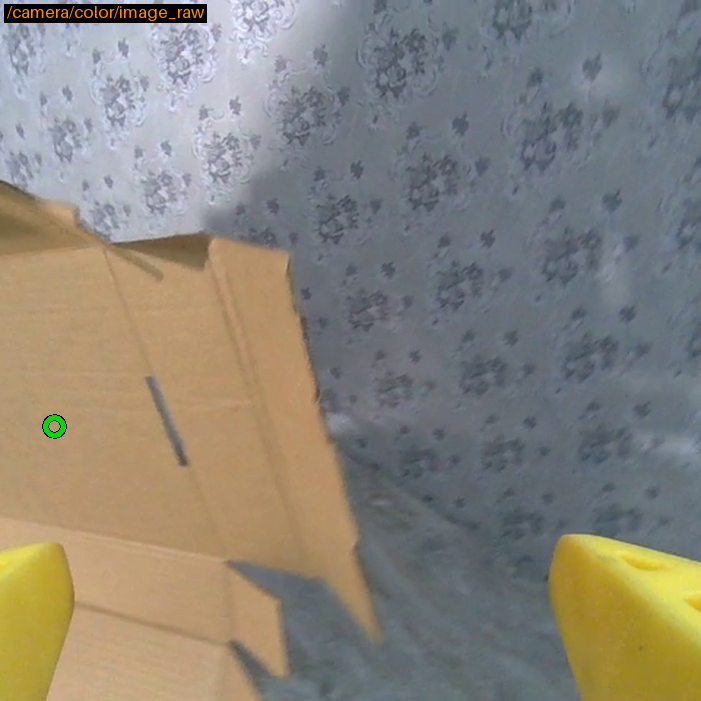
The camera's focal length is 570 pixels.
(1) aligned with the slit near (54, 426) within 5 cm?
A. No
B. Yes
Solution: A
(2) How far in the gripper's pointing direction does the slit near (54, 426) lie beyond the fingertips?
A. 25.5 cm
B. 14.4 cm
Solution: B
